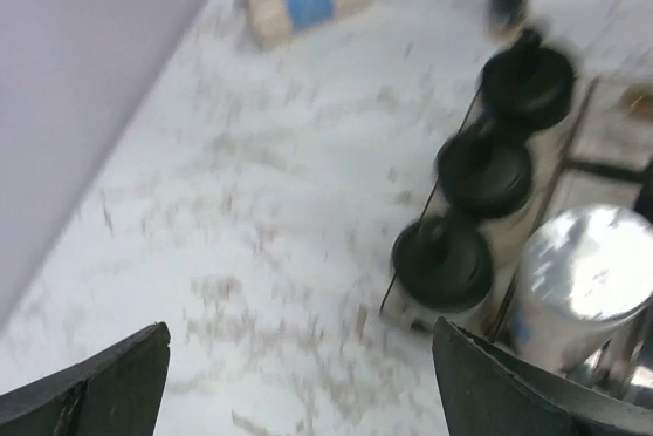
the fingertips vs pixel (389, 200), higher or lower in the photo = lower
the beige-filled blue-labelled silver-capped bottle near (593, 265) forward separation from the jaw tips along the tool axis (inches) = 2.2
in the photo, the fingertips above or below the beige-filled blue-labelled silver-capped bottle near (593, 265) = below
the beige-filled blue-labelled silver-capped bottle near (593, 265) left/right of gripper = right
